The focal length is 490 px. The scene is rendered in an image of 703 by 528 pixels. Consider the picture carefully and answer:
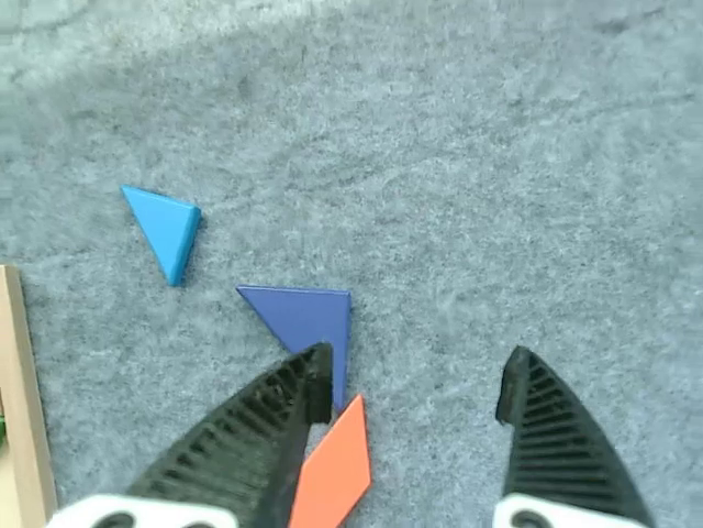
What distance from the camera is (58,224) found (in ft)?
0.71

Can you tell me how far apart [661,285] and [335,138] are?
5.91 inches

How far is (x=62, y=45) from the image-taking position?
0.22 meters

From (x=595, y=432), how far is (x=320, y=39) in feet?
0.63

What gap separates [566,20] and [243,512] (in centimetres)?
23.0

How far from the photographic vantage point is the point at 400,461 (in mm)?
203

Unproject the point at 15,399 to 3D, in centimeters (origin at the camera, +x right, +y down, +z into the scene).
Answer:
(-14.0, 5.4, 19.9)

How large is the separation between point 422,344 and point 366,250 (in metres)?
0.05

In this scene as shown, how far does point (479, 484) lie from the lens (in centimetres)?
20.1

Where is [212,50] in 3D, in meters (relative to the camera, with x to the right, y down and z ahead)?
(-0.067, -0.095, 0.221)

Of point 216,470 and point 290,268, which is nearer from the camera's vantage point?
point 216,470

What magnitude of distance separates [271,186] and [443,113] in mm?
81

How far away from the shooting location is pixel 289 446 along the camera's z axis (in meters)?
0.10

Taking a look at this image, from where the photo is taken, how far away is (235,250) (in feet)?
0.69

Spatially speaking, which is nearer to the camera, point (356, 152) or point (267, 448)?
point (267, 448)

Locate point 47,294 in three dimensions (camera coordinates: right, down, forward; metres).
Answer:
(-0.135, 0.013, 0.212)

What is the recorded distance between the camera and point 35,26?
0.23 metres

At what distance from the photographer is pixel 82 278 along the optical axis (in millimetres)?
212

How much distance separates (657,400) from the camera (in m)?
0.20

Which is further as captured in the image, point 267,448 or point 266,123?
point 266,123

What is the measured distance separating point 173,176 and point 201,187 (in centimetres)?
1.3
